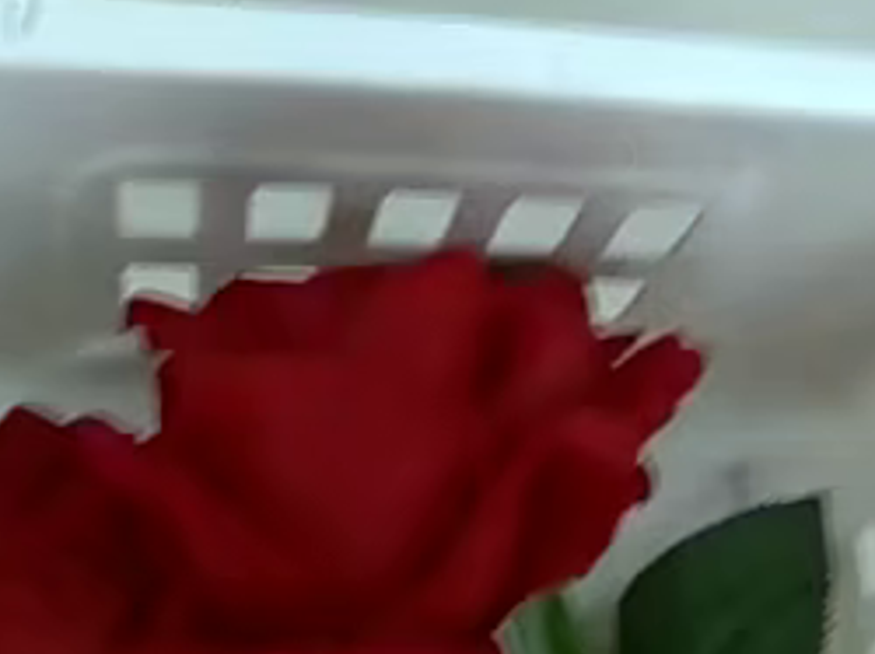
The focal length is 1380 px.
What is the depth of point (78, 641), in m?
0.230
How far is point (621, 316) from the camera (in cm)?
32.3
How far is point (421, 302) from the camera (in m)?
0.237
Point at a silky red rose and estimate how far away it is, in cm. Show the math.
Pixel: (334, 473)
Edges: (141, 510), (650, 438)
Size in the image = √((650 - 141)² + (510 - 438)²) = 514 px
Real size ≈ 8.4 cm
Distance from the camera = focal length × real size / size in the image = 1380 × 8.4 / 514 = 22.6 cm
